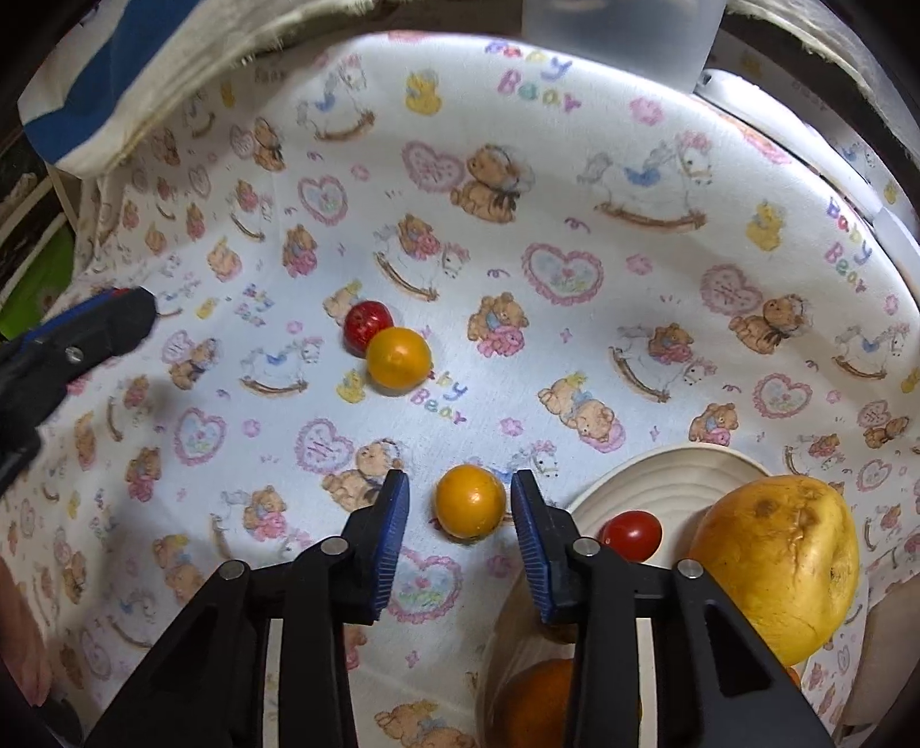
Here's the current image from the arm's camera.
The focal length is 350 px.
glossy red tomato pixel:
(633, 534)
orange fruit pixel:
(470, 502)
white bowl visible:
yes
